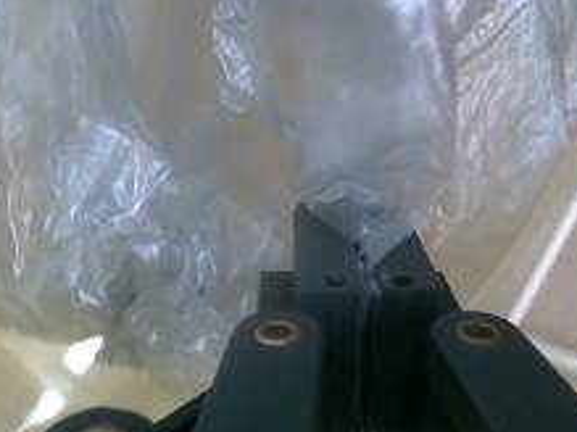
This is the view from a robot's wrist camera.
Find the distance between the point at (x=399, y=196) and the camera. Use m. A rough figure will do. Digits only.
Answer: 0.10
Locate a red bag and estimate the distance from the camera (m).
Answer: Not found.
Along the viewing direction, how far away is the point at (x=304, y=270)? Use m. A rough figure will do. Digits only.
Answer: 0.08
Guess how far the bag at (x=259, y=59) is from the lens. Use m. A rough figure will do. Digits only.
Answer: 0.11
